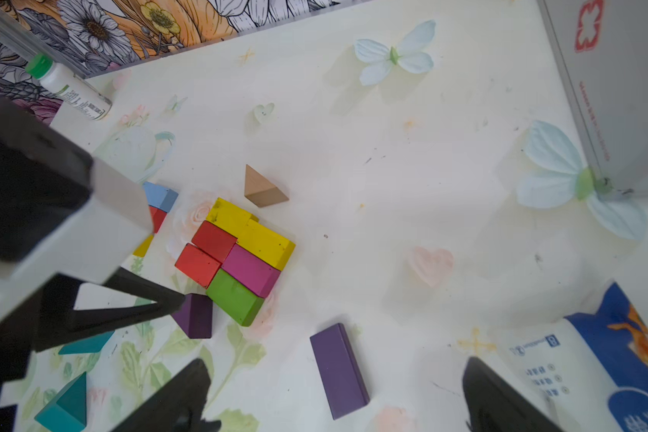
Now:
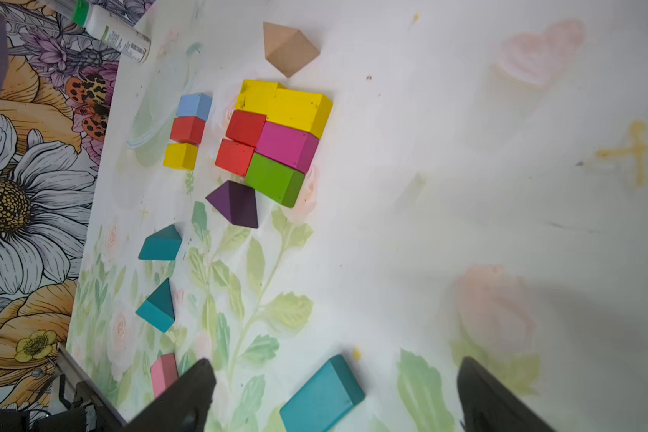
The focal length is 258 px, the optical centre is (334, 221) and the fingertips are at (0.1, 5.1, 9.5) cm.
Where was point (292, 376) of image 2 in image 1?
out of view
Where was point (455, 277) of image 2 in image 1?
[374, 414]
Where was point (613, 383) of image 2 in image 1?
out of view
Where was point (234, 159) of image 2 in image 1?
[197, 267]
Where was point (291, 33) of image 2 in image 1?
[270, 187]
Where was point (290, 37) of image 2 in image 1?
[268, 189]
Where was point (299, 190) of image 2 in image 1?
[257, 312]
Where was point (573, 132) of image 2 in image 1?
[446, 323]
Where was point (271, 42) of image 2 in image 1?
[251, 186]
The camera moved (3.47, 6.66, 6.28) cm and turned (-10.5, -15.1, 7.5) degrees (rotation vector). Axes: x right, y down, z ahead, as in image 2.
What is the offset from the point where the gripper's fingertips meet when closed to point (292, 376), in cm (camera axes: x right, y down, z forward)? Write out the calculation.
Same point in image 1: out of view, so can't triangulate
Estimated depth ≈ 20.6 cm
Right of the camera ≈ -3.3 cm
Down from the camera ≈ 11.5 cm
Offset = (right, down, depth) - fingertips = (-3.3, 11.5, 20.6) - (0.1, 5.1, 9.5) = (-3.4, 6.4, 11.1) cm
Between the fingers? no
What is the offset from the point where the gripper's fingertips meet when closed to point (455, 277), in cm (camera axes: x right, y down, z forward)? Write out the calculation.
Same point in image 1: (374, 414)
Lens distortion: small, but non-square pixels can throw off triangulation
Estimated depth ≈ 14.9 cm
Right of the camera ≈ 7.0 cm
Down from the camera ≈ 3.0 cm
Offset = (right, down, depth) - fingertips = (7.0, 3.0, 14.9) - (0.1, 5.1, 9.5) = (6.9, -2.1, 5.4) cm
Between the fingers? no
